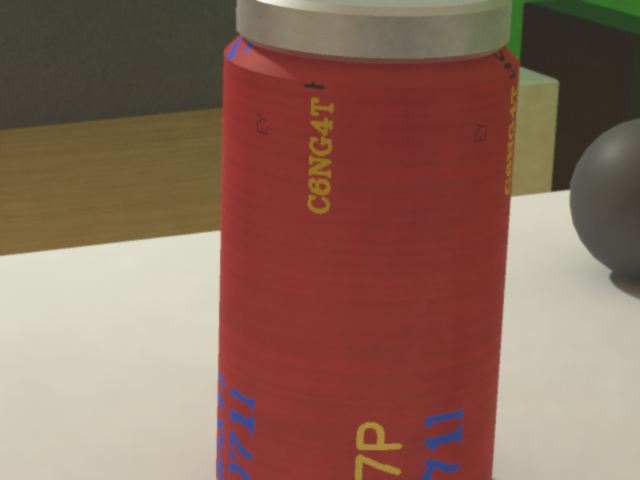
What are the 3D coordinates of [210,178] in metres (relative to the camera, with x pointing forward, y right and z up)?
(3.817, -0.229, 0.128)

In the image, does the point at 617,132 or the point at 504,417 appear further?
the point at 617,132

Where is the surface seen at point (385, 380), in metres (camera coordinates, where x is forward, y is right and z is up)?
(0.495, 0.018, -0.038)

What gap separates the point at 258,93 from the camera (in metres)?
0.485

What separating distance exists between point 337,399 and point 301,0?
0.355ft

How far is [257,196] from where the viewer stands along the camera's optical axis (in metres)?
0.493

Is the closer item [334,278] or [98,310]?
[334,278]

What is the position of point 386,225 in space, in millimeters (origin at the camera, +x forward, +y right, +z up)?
(482, 18, 4)

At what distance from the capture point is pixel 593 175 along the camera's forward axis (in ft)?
2.409

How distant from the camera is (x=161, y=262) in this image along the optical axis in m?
0.758

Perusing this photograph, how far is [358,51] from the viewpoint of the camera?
47.2 cm

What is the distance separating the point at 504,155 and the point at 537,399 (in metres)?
0.150

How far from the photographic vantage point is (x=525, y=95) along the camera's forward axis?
102.37 inches

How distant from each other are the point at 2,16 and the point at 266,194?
3.693 m

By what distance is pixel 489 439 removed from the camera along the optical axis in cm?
52.7

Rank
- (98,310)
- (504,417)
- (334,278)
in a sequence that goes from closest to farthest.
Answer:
(334,278), (504,417), (98,310)

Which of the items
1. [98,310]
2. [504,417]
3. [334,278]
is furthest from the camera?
[98,310]

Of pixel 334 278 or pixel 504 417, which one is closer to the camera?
pixel 334 278

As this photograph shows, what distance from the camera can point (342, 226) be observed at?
482 mm

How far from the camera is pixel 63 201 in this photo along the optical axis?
361.4cm

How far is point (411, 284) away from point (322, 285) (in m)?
0.024

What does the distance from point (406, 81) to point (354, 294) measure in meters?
0.059
